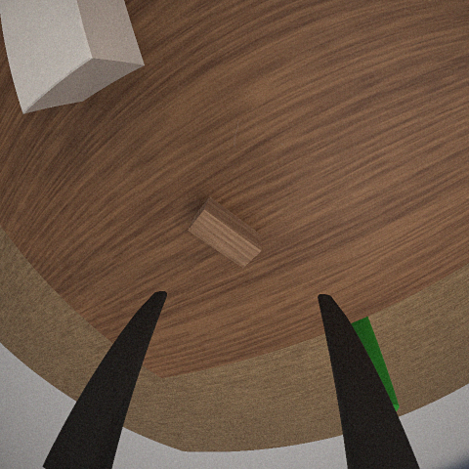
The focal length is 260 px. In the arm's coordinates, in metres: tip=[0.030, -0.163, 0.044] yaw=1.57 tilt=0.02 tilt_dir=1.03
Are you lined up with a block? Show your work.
Block: pixel (226, 233)
Where the gripper would land: (245, 242)
Error right in the picture ≈ -0.011 m
Error up in the picture ≈ 0.007 m
Picture right, in the arm's axes = (cos(yaw), sin(yaw)) = (cos(1.57), sin(1.57)) = (0.001, 1.000)
Picture up, in the arm's axes = (-sin(yaw), cos(yaw)) = (-1.000, 0.001)
Move = error right * picture right + error up * picture up = -0.011 * (0.001, 1.000) + 0.007 * (-1.000, 0.001) = (-0.007, -0.011) m
Goal = tip + move = (0.030, -0.163) + (-0.007, -0.011) = (0.023, -0.174) m
Length of the move = sqrt((-0.007)^2 + (-0.011)^2) = 0.013 m
Lined up (within 0.02 m)? 0.013 < 0.02, so yes
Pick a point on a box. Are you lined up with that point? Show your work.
Box: pixel (66, 49)
Where the gripper would land: (245, 242)
Error right in the picture ≈ -0.071 m
Error up in the picture ≈ 0.118 m
Picture right, in the arm's axes = (cos(yaw), sin(yaw)) = (cos(1.57), sin(1.57)) = (0.001, 1.000)
Picture up, in the arm's axes = (-sin(yaw), cos(yaw)) = (-1.000, 0.001)
Move = error right * picture right + error up * picture up = -0.071 * (0.001, 1.000) + 0.118 * (-1.000, 0.001) = (-0.118, -0.071) m
Goal = tip + move = (0.030, -0.163) + (-0.118, -0.071) = (-0.088, -0.234) m
Length of the move = sqrt((-0.118)^2 + (-0.071)^2) = 0.138 m
Lined up (within 0.02 m)? 0.138 >= 0.02, so no
